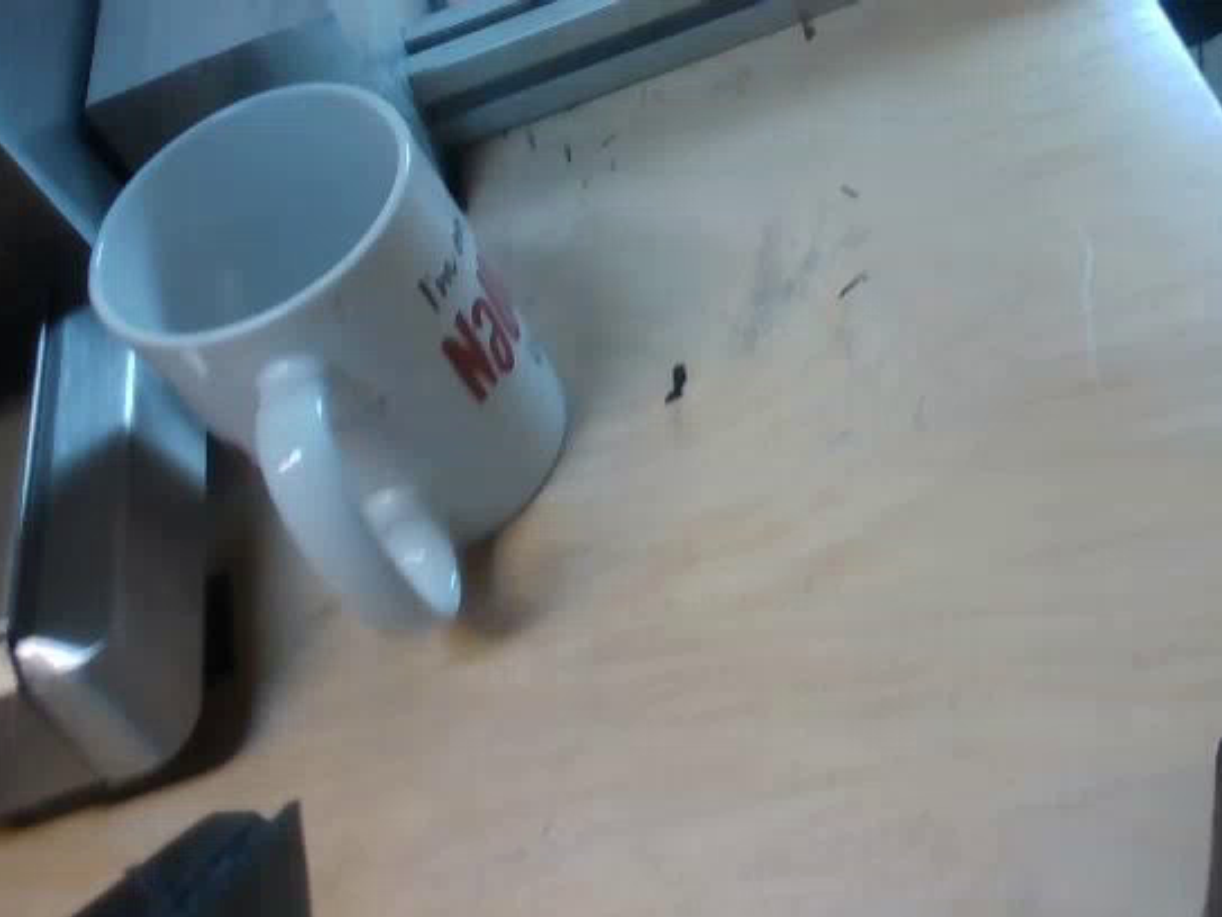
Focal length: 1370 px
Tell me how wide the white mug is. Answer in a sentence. The width of the white mug is 74 millimetres.
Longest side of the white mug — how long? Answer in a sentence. Measured along its longest side, the white mug is about 120 millimetres.
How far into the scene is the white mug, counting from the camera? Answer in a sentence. Looking through the camera, the white mug is about 360 millimetres away.
